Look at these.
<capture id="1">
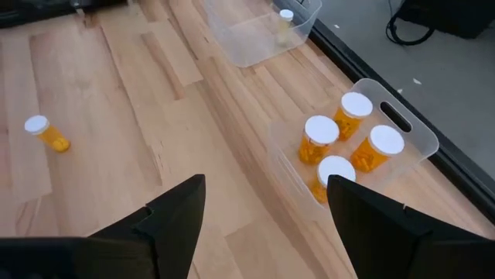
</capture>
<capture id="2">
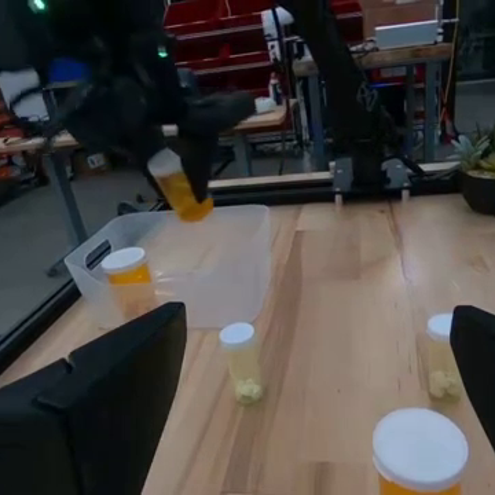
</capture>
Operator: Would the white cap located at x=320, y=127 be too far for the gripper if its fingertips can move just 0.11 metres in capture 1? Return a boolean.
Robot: True
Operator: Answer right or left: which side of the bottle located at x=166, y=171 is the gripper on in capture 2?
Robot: Right
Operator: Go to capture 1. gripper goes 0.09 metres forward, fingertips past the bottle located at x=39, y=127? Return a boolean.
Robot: False
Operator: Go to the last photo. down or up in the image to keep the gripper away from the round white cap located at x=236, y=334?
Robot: Up
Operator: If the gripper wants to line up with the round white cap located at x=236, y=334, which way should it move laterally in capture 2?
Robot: Left
